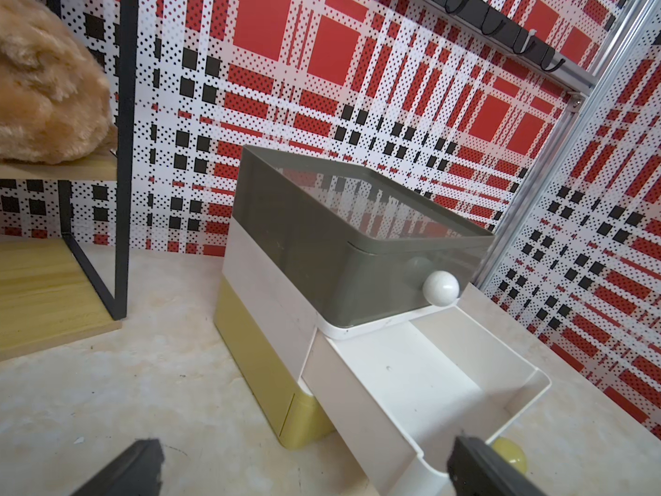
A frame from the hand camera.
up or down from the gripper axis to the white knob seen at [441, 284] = down
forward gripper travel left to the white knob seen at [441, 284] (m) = 0.166
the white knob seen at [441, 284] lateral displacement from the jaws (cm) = right by 11.3
